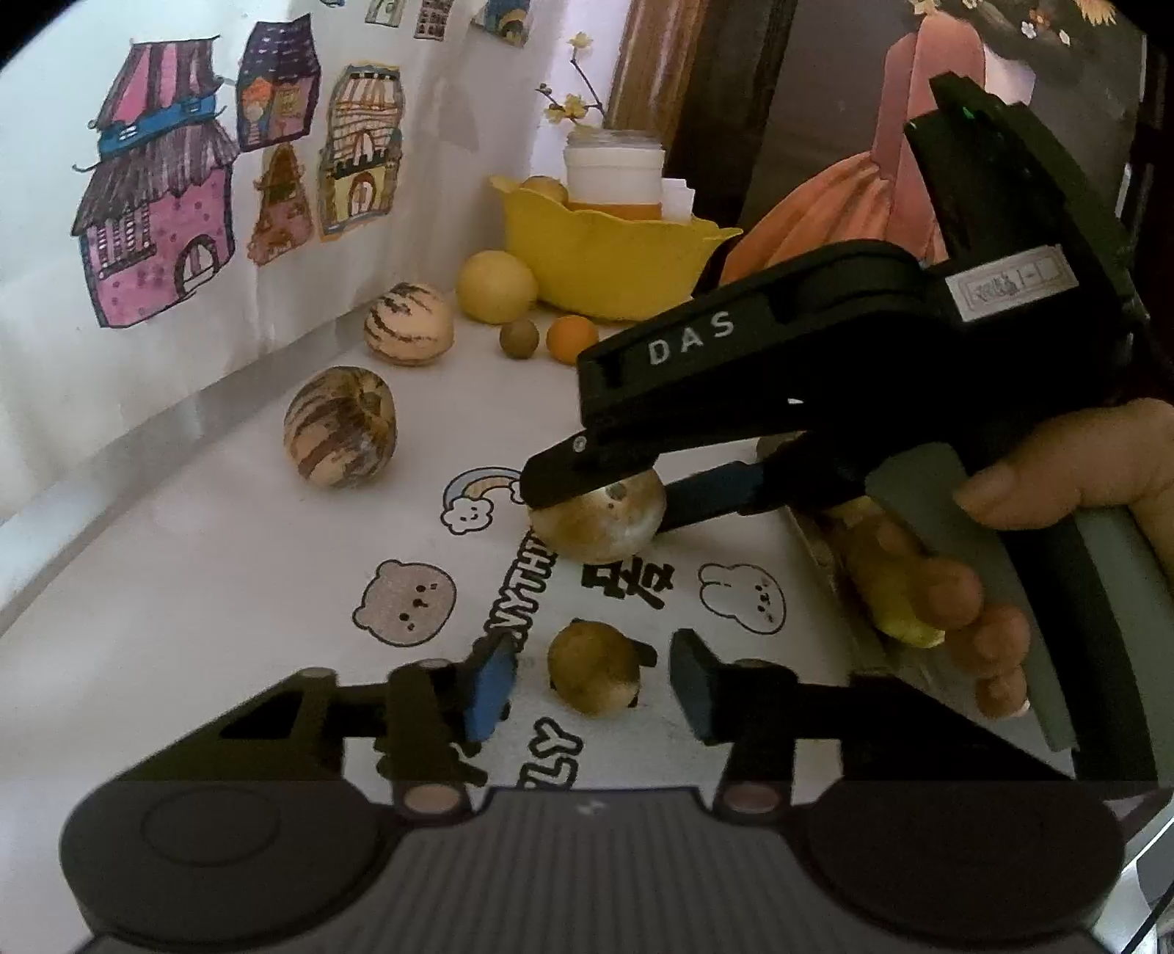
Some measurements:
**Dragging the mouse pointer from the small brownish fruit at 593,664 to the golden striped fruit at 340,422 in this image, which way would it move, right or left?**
left

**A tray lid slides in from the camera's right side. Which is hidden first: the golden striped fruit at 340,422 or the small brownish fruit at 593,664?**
the small brownish fruit

